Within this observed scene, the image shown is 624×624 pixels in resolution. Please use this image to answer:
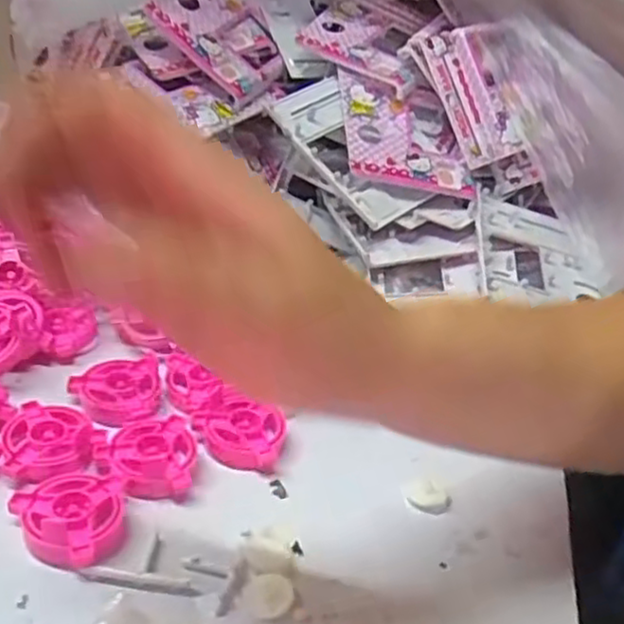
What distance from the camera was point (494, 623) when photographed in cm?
33.8

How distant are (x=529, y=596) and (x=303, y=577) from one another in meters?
0.115

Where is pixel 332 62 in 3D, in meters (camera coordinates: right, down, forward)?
(0.018, -0.215, 0.629)

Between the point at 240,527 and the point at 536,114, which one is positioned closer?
the point at 240,527

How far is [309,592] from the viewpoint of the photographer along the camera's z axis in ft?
1.104

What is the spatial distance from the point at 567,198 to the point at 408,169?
5.61 inches

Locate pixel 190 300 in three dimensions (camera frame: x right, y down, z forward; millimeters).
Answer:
(-30, -3, 179)

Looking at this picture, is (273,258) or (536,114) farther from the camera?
(536,114)

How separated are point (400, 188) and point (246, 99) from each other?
6.03 inches

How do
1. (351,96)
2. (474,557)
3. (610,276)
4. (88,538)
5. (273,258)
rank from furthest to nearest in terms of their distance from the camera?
1. (351,96)
2. (610,276)
3. (474,557)
4. (88,538)
5. (273,258)

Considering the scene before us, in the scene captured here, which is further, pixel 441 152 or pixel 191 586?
pixel 441 152

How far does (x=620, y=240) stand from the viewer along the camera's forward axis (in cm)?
58.8

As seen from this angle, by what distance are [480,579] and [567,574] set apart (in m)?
0.048

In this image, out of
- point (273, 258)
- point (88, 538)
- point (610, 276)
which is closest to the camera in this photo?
point (273, 258)

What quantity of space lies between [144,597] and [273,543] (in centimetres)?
6.8

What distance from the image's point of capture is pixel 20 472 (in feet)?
1.200

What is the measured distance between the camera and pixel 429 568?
1.184ft

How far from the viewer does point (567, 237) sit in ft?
1.936

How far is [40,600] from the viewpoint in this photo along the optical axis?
31.5 cm

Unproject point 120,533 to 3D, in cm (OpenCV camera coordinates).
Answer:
(-9.3, 10.8, 34.2)

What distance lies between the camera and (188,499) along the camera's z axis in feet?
1.245

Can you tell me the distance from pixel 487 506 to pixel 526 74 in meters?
0.382

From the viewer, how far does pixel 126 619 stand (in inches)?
12.03
